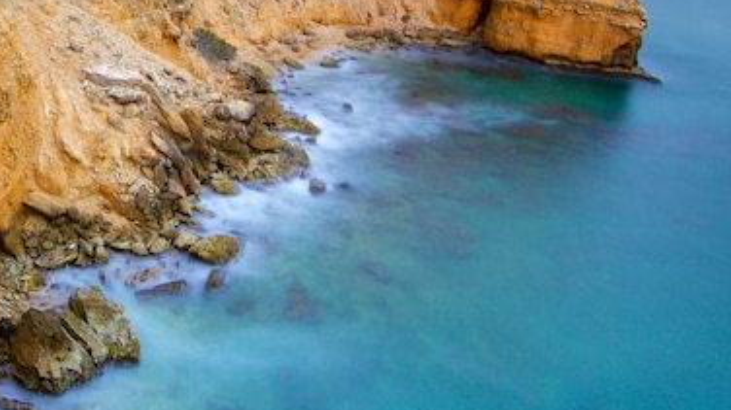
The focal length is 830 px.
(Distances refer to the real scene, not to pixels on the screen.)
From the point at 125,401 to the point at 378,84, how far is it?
22.1 m

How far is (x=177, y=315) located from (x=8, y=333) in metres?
3.87

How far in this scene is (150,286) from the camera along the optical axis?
61.2 feet

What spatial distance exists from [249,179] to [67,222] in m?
6.71

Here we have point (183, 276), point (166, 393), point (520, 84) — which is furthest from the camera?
point (520, 84)

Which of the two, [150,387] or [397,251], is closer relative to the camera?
[150,387]

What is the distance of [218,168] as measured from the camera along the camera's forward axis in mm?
24106

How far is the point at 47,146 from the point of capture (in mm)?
18816

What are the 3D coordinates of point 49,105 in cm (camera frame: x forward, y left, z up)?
(1907, 770, 240)

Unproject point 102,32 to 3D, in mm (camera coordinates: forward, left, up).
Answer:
(22228, 7422, 4899)

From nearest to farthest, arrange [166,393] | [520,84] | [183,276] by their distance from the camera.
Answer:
1. [166,393]
2. [183,276]
3. [520,84]

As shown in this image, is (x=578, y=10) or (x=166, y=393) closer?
(x=166, y=393)

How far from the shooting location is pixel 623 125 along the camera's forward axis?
34640mm

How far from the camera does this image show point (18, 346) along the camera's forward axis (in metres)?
15.1

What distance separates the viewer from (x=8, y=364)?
1518 centimetres

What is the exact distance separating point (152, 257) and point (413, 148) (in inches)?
487

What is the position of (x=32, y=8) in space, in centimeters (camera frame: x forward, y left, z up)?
(2021, 872, 516)

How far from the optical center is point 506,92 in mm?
36719

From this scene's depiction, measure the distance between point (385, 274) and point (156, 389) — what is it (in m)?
7.21

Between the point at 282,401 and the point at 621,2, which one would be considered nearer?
the point at 282,401

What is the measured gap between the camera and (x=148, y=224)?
20168 millimetres

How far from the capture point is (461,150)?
3005 cm

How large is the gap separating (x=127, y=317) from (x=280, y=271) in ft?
15.3
